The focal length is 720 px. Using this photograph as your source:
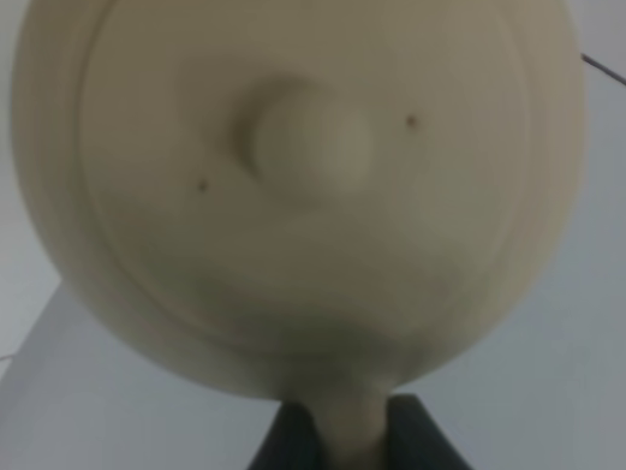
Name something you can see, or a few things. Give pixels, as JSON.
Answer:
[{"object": "teapot", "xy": [297, 173]}]

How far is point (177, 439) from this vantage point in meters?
0.332

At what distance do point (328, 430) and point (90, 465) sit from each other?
0.271 meters

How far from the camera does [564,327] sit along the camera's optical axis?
1.028ft

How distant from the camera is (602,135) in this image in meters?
0.298

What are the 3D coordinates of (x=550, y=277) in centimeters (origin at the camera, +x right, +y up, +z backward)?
(10.2, -1.8, -31.1)

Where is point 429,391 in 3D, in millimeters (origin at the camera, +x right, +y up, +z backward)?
(53, -71, -326)

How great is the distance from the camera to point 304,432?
0.102 m

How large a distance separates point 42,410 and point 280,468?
28.1 cm

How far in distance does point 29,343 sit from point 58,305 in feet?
0.071

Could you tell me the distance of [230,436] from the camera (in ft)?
1.078

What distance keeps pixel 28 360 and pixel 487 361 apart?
20.7 centimetres

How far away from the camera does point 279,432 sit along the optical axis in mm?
103

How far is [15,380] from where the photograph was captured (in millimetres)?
333

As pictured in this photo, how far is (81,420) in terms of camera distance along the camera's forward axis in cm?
33.9
